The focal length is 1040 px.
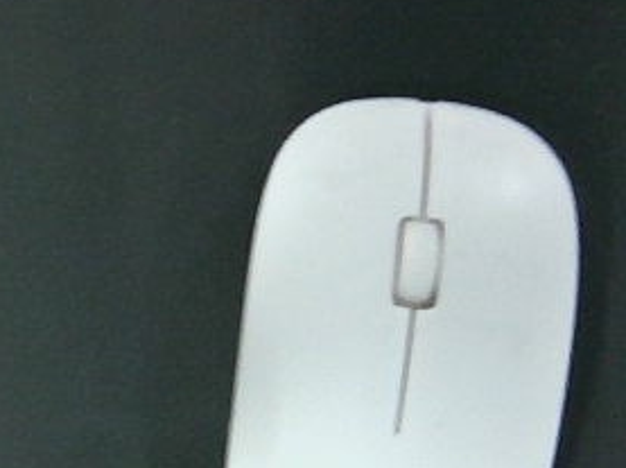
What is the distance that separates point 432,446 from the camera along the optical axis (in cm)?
18.7

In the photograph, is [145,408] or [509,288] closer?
[509,288]

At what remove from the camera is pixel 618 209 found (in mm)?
204

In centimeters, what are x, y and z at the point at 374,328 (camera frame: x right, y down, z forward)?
(1.0, 1.6, 18.2)

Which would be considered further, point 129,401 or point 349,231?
point 129,401

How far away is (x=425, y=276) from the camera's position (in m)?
0.182

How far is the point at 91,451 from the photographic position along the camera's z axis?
0.681 ft

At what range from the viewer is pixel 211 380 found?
0.206 metres

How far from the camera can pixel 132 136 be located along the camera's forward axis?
0.196 metres

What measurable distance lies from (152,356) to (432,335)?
57 mm

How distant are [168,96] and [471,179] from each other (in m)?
0.057

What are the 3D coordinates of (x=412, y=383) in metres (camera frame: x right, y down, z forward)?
(0.017, 0.026, 0.184)

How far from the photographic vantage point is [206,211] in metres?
0.200

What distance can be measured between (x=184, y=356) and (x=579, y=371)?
0.077 metres

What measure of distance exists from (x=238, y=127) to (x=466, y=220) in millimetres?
46

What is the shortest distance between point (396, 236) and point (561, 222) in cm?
2.8

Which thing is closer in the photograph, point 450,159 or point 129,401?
point 450,159

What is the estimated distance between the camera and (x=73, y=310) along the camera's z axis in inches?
7.93

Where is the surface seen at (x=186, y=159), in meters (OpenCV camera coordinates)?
(-0.024, -0.014, 0.197)

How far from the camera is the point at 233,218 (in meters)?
0.200
